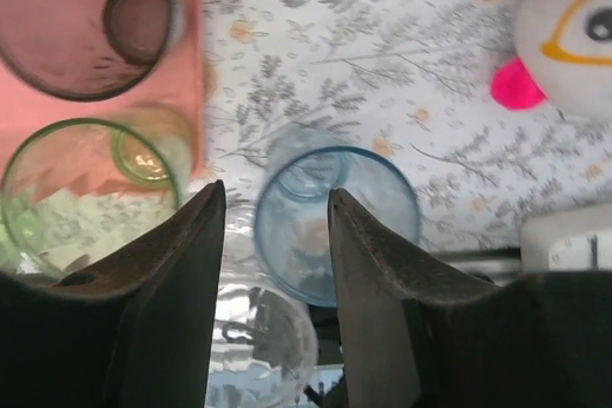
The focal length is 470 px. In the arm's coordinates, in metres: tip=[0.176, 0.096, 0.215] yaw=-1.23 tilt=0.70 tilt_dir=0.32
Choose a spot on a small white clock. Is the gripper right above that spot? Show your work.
Small white clock: at (605, 236)
Going straight down, the gripper lands at: (275, 116)
Offset right in the picture ≈ 0.253 m
Offset up in the picture ≈ -0.089 m
Picture right, in the arm's axes = (cos(yaw), sin(yaw)) = (cos(-1.23), sin(-1.23)) = (0.334, -0.942)
Picture up, in the arm's axes = (-sin(yaw), cos(yaw)) = (0.942, 0.334)
Move = offset right × picture right + offset up × picture up = 0.253 × (0.334, -0.942) + (-0.089) × (0.942, 0.334) = (0.001, -0.268) m
Goal = tip + move = (0.176, 0.096) + (0.001, -0.268) = (0.177, -0.172) m
Distance to move = √(0.001² + (-0.268)²) = 0.268 m
Lined up (within 0.02 m)? 0.268 ≥ 0.02, so no
